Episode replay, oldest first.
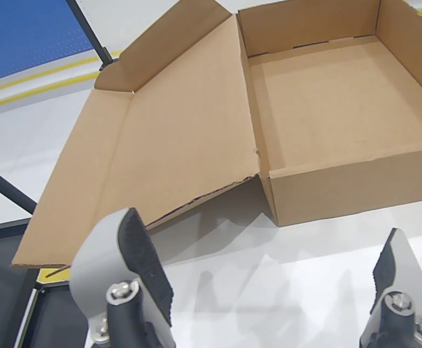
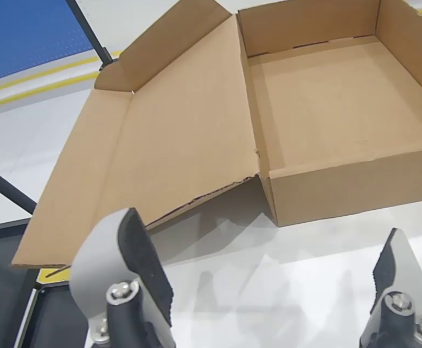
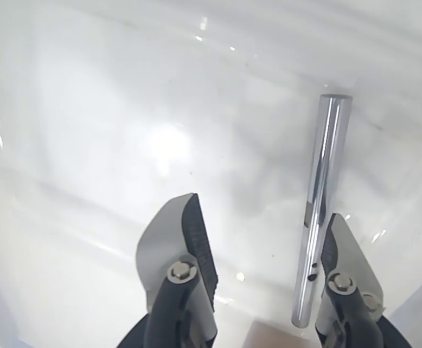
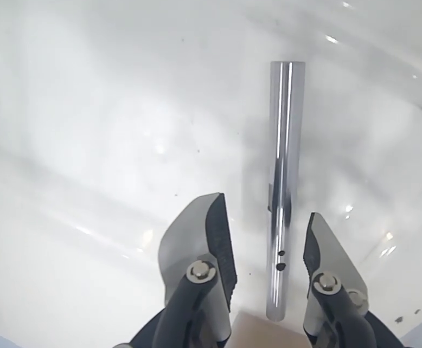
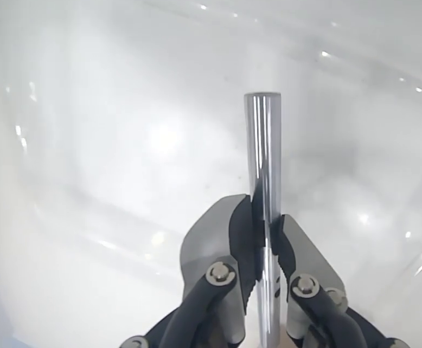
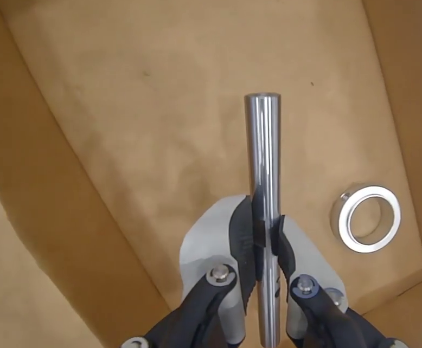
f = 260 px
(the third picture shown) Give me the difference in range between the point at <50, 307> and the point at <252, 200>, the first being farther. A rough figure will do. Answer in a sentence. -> Seen from the camera, the point at <50, 307> lies further off than the point at <252, 200> by about 140 millimetres.
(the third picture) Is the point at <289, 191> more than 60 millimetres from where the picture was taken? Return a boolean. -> True
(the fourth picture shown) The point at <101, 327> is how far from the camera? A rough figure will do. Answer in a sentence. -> The camera sees the point at <101, 327> at a depth of 254 millimetres.
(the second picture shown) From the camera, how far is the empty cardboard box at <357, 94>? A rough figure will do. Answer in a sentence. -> The empty cardboard box at <357, 94> is at a depth of 314 millimetres.
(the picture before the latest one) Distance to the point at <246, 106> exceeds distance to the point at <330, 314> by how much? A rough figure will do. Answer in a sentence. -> The difference in camera distance, the point at <246, 106> minus the point at <330, 314>, is 50 millimetres.
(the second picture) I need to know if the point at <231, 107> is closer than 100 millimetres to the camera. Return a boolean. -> False
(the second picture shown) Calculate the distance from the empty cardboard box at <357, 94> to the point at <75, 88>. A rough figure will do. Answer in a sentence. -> Measured in 3D, the distance from the empty cardboard box at <357, 94> to the point at <75, 88> is 1497 millimetres.
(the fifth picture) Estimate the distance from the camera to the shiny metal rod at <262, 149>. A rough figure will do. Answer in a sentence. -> As far as I can tell, the shiny metal rod at <262, 149> is 115 millimetres from the camera.
